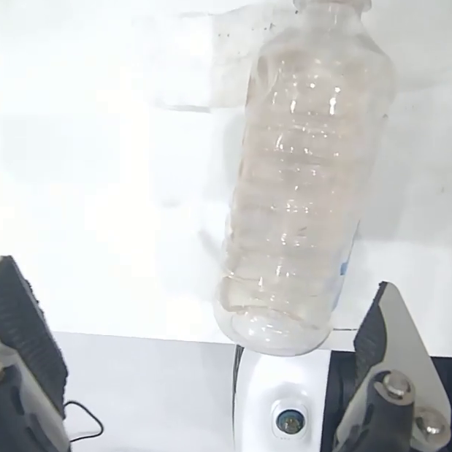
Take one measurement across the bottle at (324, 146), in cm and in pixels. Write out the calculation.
Actual span ≈ 5.6 cm
Edges: (245, 125), (373, 160)
Span in the image = √((373 - 245)² + (160 - 125)²) = 133 px
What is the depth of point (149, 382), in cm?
105.7
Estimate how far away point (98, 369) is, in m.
1.054
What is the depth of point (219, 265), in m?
0.226
